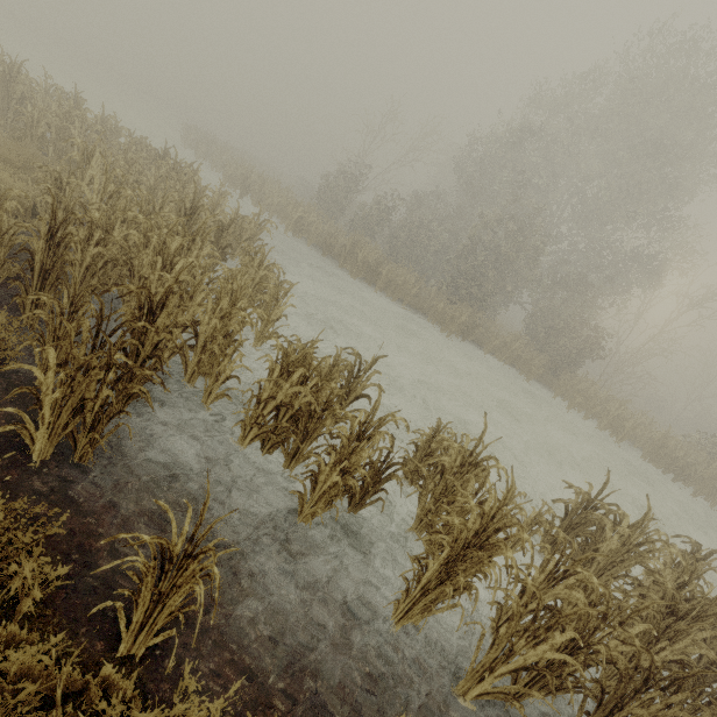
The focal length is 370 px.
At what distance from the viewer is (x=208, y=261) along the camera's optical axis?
22.0ft

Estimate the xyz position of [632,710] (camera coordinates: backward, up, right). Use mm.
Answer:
(-3364, -3146, 2453)

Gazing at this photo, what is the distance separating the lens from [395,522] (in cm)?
552

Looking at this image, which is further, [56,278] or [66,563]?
[56,278]

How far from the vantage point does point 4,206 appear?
5263 mm

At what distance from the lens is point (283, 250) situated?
16.8m

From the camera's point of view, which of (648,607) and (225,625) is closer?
(225,625)

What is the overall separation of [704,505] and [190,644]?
73.5 feet

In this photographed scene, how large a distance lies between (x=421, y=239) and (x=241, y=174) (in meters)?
12.3

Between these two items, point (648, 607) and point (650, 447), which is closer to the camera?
point (648, 607)

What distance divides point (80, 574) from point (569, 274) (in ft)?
85.9

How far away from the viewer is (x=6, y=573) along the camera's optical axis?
2545mm

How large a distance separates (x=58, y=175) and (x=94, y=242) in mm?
3132

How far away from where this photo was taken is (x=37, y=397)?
3.15m

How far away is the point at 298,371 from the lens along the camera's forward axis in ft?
15.1

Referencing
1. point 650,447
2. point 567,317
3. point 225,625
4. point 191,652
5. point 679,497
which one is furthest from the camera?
point 567,317

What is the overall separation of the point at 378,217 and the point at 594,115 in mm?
13560

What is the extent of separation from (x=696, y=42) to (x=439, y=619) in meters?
27.0

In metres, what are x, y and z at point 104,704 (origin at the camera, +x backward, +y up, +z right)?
(-2.15, -2.00, -1.47)

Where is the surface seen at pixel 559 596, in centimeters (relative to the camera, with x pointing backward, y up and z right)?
(-409, -259, 219)

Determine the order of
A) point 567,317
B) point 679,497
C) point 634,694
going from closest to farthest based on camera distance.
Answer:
point 634,694 → point 679,497 → point 567,317

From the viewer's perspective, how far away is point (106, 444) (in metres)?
4.05

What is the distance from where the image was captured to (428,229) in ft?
79.2
